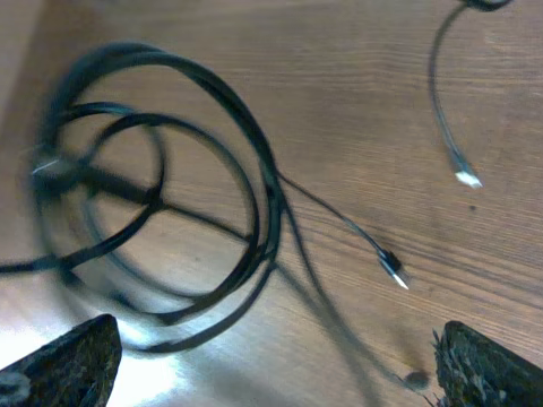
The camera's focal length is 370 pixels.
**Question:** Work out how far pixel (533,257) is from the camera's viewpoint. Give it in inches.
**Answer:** Estimated at 10.4 in.

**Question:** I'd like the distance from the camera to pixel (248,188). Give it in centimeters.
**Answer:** Approximately 41.8 cm.

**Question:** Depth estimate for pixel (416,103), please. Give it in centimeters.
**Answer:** Close to 33.5 cm.

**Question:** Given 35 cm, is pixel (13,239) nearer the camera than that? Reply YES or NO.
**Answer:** NO

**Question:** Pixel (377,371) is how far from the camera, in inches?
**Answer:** Around 12.0 in.

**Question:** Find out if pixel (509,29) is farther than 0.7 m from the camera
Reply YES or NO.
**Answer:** NO

